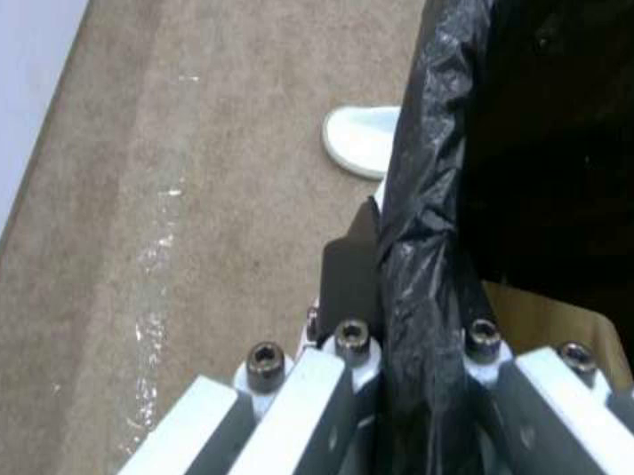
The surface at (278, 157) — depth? That's 68.1 cm.
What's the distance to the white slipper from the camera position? I'd say 66.1 cm.
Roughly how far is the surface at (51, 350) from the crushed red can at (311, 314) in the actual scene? No crushed red can in view, so I can't say.
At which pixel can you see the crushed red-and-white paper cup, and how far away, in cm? This photo doesn't show any crushed red-and-white paper cup.
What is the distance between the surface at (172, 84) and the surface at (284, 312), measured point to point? roughly 38.7 cm
